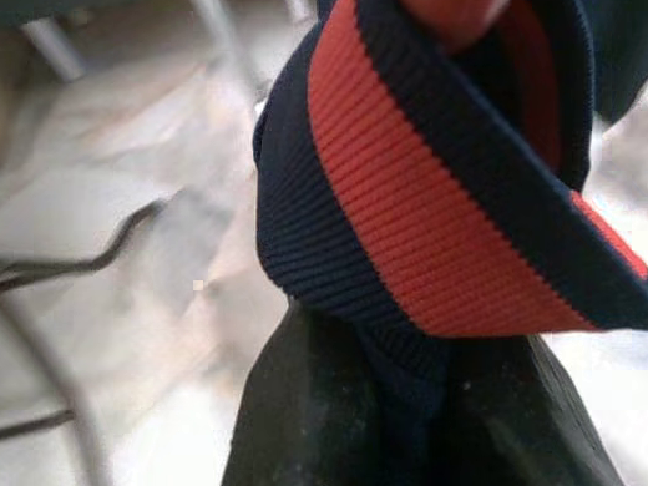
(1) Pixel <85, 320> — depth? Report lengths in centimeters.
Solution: 85.2 cm
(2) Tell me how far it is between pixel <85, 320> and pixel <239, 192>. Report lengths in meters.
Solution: 0.334 m
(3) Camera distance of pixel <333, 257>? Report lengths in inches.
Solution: 2.3 in
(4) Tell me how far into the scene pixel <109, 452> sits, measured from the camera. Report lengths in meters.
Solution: 0.739 m
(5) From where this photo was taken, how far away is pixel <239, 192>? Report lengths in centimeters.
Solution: 91.6 cm
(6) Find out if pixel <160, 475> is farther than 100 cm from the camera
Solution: No
